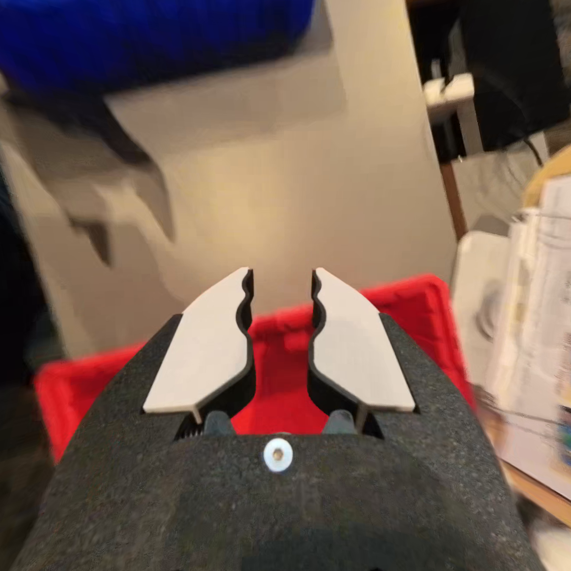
Q: Which has the lower depth value, the spot at pixel (44, 92) or the spot at pixel (442, 147)? Answer in a sentence.
A: The spot at pixel (44, 92) is closest.
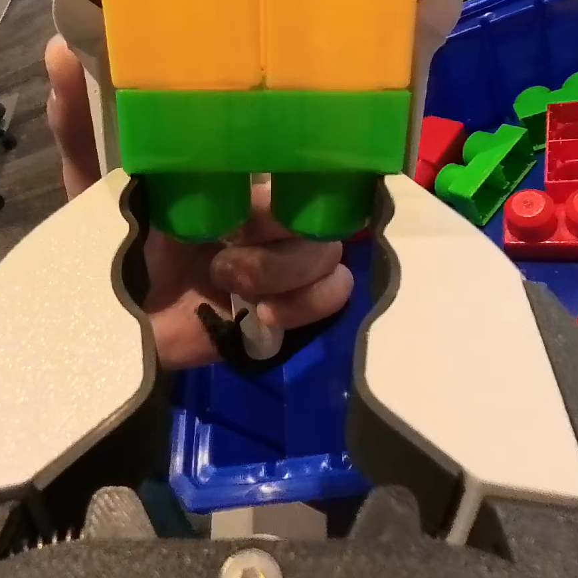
Q: Which has the lower depth value, the spot at pixel (331, 307) or the spot at pixel (210, 20)? Answer in a sentence.
A: The spot at pixel (210, 20) is closest.
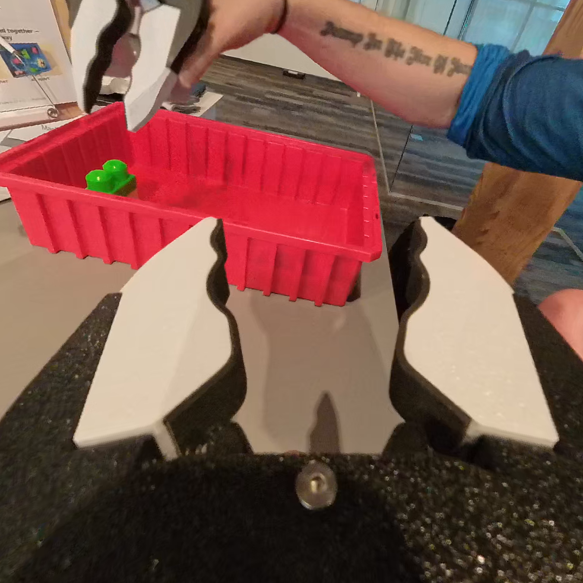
Q: Which has the lower depth value, the red bin located at (302, 246) or the spot at pixel (425, 271)? Answer in a sentence.
A: The spot at pixel (425, 271) is closest.
